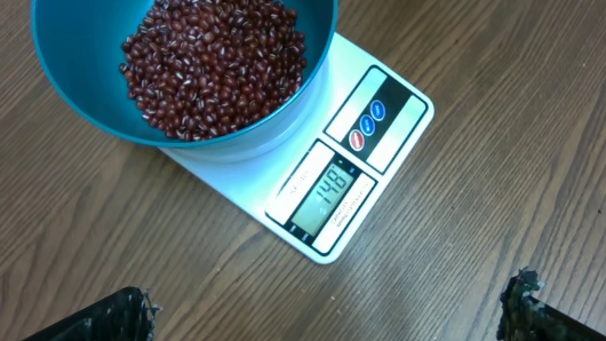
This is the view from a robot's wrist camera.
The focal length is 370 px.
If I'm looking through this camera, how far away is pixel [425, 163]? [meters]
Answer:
0.289 m
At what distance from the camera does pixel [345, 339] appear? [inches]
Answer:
10.4 in
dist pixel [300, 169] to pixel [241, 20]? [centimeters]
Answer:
11.0 cm
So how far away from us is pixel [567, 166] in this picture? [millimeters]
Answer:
283 mm
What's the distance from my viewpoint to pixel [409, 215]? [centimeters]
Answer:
28.1 cm
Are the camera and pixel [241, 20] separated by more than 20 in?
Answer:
nope
